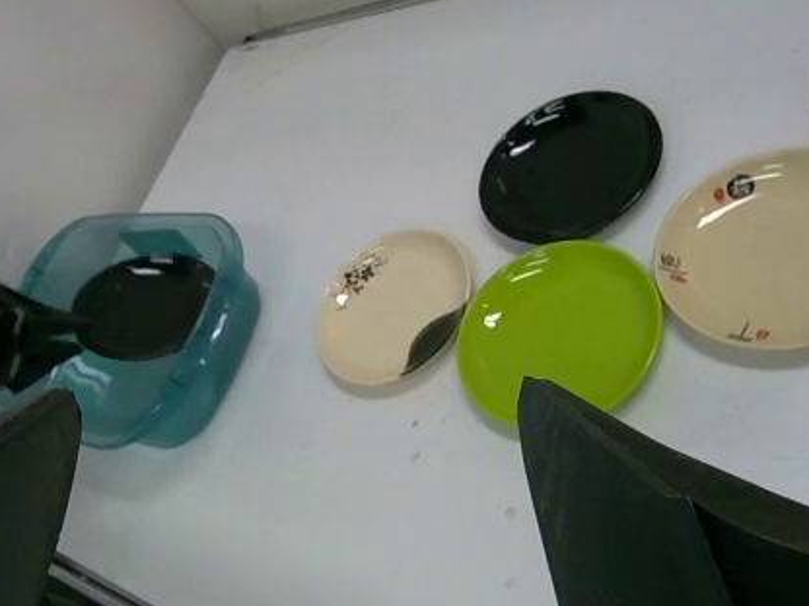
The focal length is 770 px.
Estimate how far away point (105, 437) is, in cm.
68.8
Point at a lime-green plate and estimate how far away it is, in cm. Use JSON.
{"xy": [568, 315], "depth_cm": 55.8}
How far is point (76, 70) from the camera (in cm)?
98.4
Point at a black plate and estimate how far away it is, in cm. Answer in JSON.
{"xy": [582, 158], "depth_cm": 62.4}
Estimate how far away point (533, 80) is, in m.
0.709
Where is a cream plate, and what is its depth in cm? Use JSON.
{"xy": [794, 245], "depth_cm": 49.2}
